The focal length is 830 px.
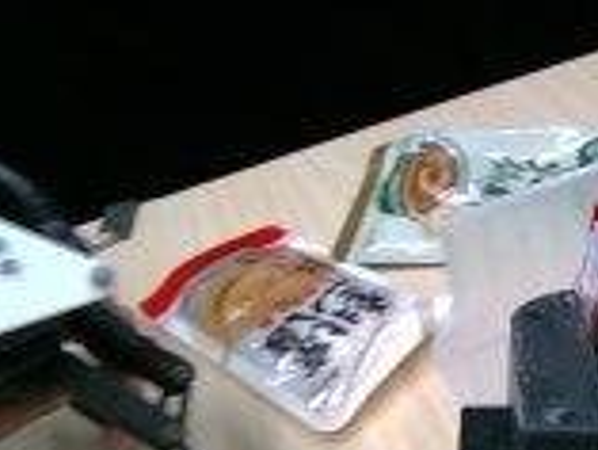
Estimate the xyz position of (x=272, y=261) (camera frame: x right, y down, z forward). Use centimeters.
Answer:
(-1.2, 2.0, 46.4)

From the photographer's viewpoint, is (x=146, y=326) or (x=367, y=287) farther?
(x=146, y=326)

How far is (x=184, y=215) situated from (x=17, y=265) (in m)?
0.307

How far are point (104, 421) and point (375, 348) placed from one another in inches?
4.80

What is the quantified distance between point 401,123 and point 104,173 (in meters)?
0.345

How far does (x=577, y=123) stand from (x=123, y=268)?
29.7 centimetres

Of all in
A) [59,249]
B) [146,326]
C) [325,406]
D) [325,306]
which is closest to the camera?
[59,249]

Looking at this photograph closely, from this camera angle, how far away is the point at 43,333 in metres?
0.305

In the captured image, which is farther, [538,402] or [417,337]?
[417,337]

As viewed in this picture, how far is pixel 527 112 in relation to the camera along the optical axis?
560 millimetres

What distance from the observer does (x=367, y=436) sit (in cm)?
35.8

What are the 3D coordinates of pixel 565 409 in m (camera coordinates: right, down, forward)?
(0.025, 0.018, 0.075)

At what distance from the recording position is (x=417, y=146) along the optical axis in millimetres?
513

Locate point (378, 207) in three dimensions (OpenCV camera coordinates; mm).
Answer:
(48, -10, 490)

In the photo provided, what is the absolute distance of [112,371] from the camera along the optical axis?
0.325 m

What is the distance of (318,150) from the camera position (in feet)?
1.946

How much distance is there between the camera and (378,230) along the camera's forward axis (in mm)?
473

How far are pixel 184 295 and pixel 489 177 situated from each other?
0.183 metres

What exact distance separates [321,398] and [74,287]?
14.6 cm

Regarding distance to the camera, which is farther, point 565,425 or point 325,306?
point 325,306

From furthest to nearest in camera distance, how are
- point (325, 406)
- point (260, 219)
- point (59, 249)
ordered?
point (260, 219), point (325, 406), point (59, 249)

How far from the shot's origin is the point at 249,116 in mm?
844

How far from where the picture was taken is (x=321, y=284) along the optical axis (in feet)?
1.411
